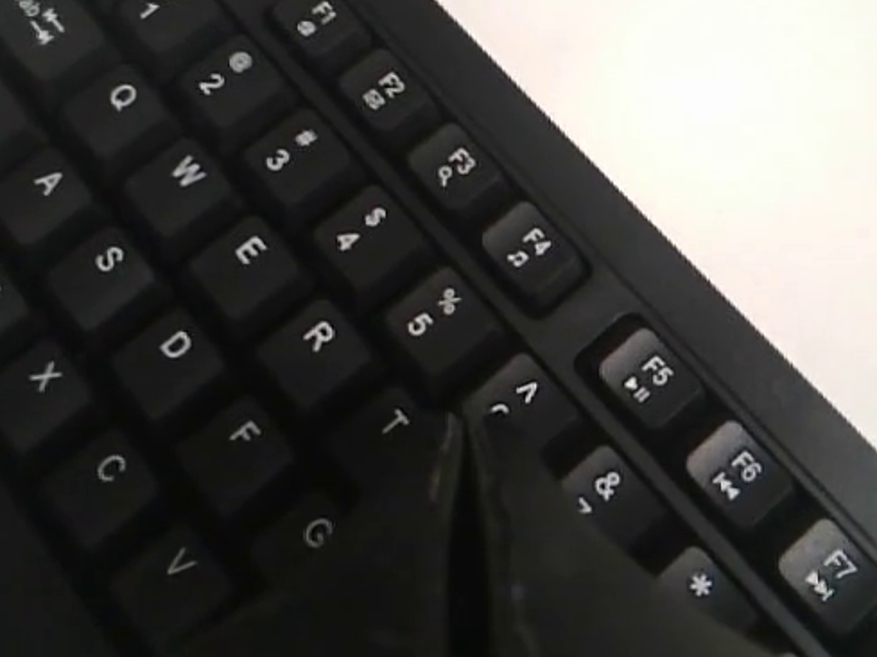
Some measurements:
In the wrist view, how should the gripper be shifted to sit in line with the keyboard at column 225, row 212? Shift it 3.9 cm to the left and 3.1 cm up.
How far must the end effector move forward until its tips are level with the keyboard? Approximately 4.3 cm.
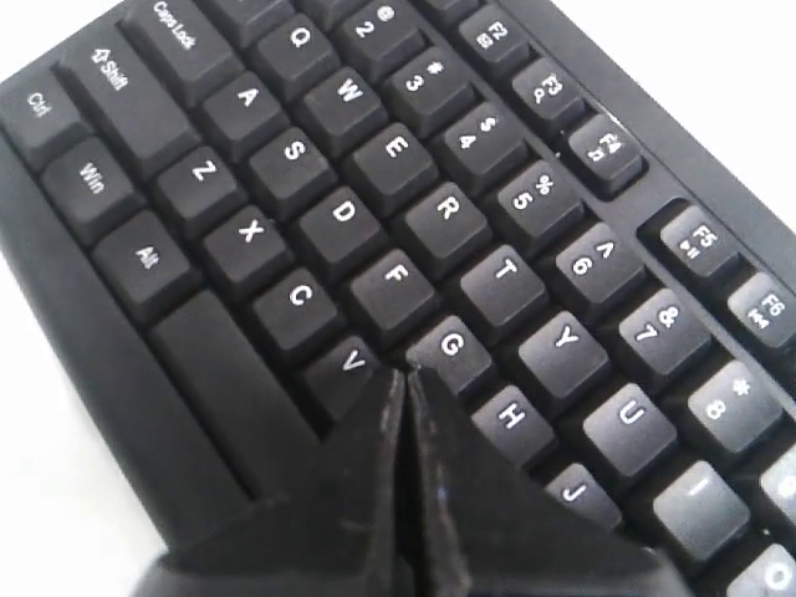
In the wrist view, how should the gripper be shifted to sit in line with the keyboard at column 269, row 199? Shift it 3.0 cm to the left and 4.1 cm up.
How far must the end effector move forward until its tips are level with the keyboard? Approximately 3.6 cm.
